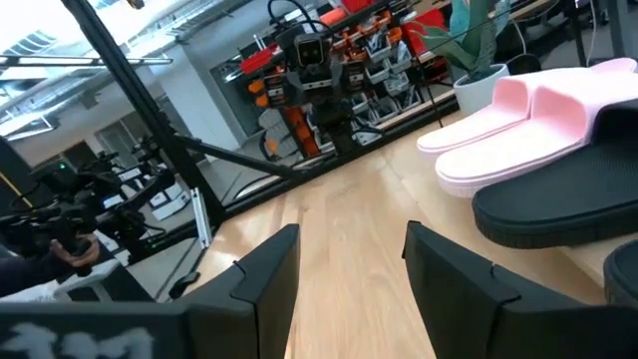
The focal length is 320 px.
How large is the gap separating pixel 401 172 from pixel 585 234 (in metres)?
0.271

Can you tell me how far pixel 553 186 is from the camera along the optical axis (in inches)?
9.16

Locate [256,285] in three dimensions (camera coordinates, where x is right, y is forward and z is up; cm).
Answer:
(-1.3, 6.4, -2.0)

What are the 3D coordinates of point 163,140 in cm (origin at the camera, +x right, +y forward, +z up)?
(-32.6, 67.1, 8.9)

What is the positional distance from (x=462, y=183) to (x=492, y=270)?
240 millimetres

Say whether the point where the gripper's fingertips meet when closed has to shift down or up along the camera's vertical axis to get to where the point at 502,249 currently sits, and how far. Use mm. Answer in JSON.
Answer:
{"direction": "down", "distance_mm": 39}

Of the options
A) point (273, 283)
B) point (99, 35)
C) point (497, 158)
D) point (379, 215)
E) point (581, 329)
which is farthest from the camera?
point (99, 35)

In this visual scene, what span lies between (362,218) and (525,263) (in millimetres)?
192

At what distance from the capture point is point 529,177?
257 mm

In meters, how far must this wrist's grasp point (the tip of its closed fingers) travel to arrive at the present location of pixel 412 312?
0.189

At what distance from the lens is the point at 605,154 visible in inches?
9.41

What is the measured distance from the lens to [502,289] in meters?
0.062

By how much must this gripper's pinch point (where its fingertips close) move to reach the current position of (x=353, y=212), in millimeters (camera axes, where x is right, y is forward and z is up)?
(33, 321, -22)

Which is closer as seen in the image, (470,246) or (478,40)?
(470,246)

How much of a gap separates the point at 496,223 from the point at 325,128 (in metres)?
0.445

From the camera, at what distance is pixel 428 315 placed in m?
0.087

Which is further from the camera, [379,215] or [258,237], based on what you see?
[258,237]

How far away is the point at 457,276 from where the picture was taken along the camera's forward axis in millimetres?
72

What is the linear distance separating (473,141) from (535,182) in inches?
3.98

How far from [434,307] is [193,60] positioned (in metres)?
4.216

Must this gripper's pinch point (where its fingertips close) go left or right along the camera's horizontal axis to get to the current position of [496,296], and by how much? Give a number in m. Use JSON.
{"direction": "right", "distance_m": 0.023}

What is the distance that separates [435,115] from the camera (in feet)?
1.868

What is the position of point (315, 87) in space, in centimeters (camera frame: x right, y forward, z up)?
(-0.9, 57.9, 17.1)

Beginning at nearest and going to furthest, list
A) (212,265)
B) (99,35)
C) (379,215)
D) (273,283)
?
(273,283) < (379,215) < (212,265) < (99,35)

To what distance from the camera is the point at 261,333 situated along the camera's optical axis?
0.061 metres

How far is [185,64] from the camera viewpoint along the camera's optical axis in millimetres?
3762

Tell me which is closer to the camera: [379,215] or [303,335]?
[303,335]
